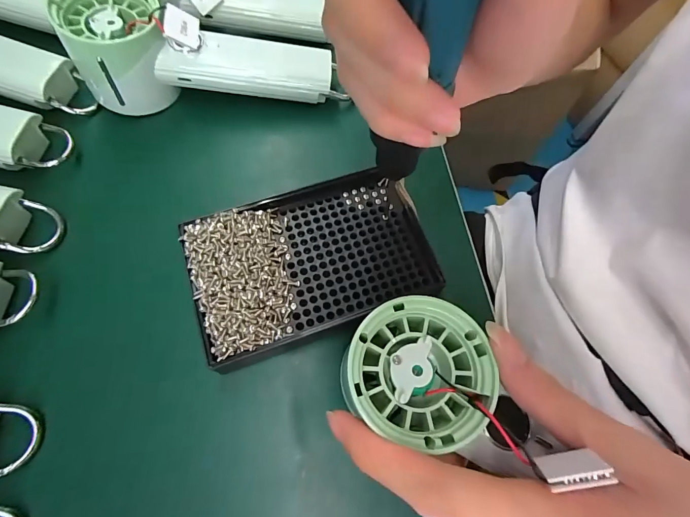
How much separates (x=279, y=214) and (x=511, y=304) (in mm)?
223

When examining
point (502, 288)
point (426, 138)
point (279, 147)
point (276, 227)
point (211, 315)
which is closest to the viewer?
point (426, 138)

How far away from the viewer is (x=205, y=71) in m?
0.246

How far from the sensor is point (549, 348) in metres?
0.294

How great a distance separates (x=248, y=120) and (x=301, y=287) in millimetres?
145

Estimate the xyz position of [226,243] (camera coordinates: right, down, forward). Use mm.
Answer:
(-67, -9, 201)

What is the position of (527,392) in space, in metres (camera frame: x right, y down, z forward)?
(0.075, 0.055, 0.145)

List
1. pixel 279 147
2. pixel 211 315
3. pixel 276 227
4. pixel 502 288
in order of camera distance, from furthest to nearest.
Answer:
pixel 502 288 > pixel 279 147 > pixel 276 227 > pixel 211 315

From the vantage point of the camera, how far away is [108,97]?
0.251 metres

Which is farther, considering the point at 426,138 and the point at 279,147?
the point at 279,147

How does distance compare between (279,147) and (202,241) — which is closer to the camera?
(202,241)

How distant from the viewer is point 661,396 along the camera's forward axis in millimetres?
255

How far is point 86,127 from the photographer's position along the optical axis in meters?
0.256

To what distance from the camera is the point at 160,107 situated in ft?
0.877

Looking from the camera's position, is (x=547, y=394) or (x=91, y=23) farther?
(x=91, y=23)

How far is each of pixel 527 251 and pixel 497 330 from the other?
0.201 meters

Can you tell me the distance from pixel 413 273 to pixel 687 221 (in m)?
0.180

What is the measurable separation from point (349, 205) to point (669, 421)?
274 millimetres

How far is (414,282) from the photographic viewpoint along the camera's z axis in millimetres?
214

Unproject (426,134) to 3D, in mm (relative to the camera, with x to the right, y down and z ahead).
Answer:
(31, -47, 134)

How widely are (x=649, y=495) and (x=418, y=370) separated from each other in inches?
3.36

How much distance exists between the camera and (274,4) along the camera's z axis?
27.8 centimetres

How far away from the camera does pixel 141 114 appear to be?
0.265 m
